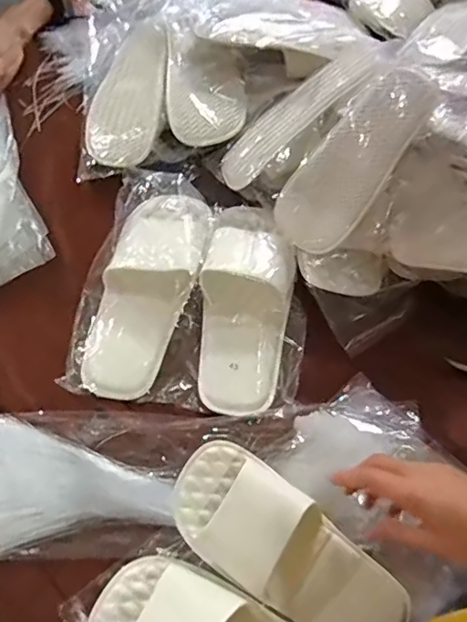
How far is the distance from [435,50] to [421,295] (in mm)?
273

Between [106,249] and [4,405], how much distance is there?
0.220 metres

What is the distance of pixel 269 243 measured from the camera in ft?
2.083

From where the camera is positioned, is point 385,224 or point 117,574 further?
point 385,224

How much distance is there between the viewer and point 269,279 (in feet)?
1.999

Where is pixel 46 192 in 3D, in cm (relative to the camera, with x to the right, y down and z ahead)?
(-24.8, -15.6, 70.7)

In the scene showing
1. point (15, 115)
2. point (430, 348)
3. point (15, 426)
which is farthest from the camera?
point (15, 115)

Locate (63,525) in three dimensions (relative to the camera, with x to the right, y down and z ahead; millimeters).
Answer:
(-168, 212, 527)

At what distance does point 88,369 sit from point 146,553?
0.206m

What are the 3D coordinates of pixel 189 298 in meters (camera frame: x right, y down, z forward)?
(-0.051, -0.014, 0.613)

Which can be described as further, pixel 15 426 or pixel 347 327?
pixel 347 327

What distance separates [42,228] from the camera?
68.2cm

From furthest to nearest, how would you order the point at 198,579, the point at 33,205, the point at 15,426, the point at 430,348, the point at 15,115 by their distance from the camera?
the point at 15,115, the point at 33,205, the point at 430,348, the point at 15,426, the point at 198,579

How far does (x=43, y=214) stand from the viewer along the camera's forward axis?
691 millimetres

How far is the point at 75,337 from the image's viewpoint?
0.622 meters

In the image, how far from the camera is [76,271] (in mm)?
670

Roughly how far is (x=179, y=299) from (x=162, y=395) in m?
0.113

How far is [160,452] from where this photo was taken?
559 millimetres

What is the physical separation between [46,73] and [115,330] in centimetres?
45.5

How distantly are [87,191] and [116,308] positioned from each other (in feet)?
0.588

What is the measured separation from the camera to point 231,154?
2.248ft

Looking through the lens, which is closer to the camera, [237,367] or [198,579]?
[198,579]

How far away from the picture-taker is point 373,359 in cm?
61.3
